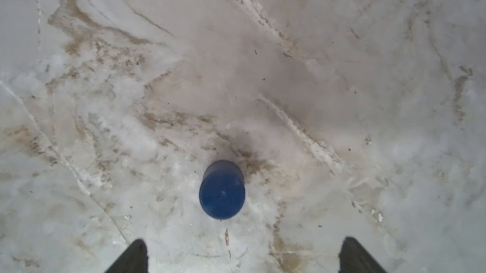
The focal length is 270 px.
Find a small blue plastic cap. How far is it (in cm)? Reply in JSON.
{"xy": [221, 191], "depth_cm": 14.2}
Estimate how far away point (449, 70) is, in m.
0.17
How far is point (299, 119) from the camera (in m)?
0.17
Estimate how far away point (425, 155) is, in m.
0.17
